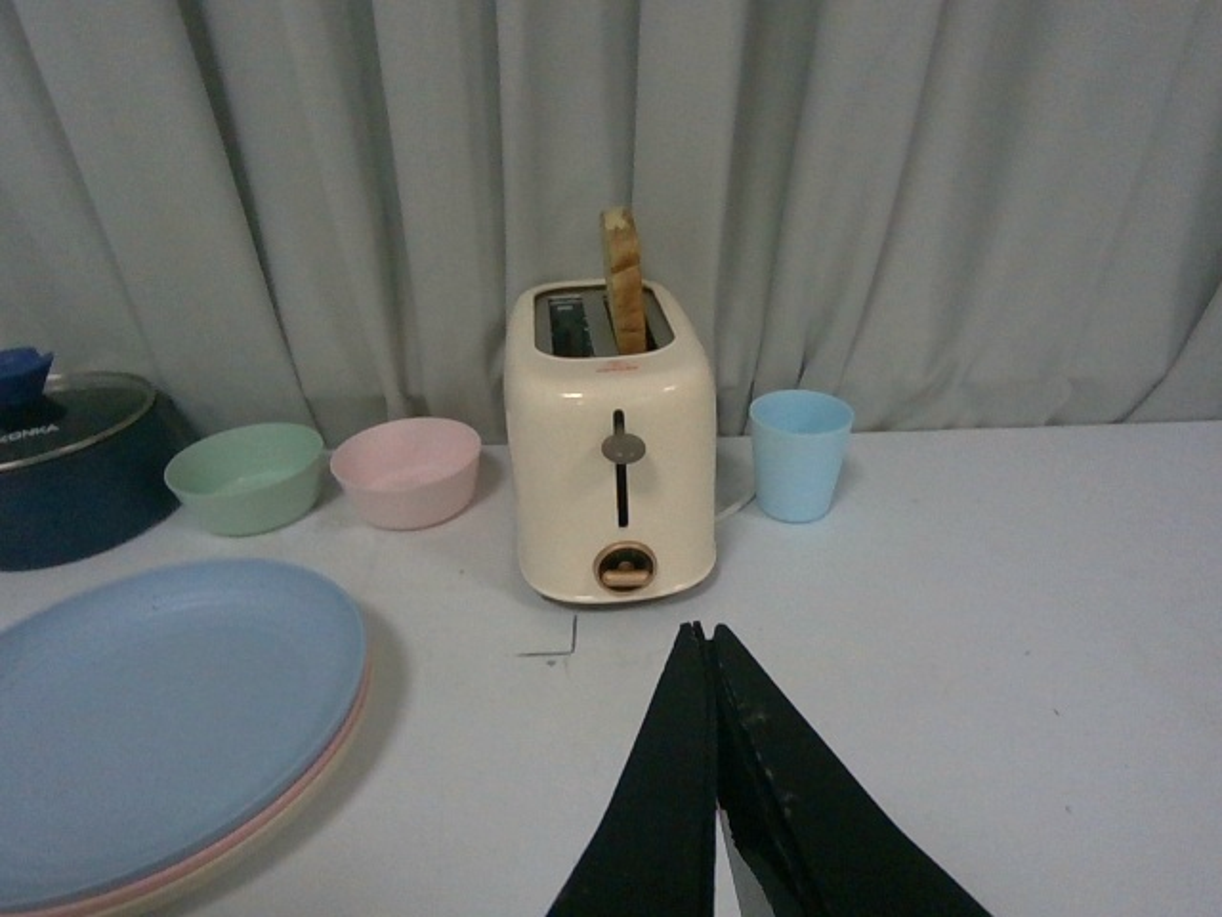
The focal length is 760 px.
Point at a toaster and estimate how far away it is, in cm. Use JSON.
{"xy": [613, 430], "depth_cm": 43.0}
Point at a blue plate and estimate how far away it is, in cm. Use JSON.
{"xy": [172, 696], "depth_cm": 44.4}
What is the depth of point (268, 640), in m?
0.47
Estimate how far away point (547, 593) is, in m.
0.50
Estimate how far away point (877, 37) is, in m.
0.51
